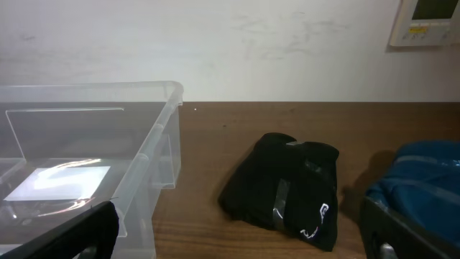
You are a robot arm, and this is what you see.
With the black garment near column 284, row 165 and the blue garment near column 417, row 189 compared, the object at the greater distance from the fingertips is the blue garment.
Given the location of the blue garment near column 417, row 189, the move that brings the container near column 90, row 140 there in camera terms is 451 mm to the right, 49 mm down and 131 mm back.
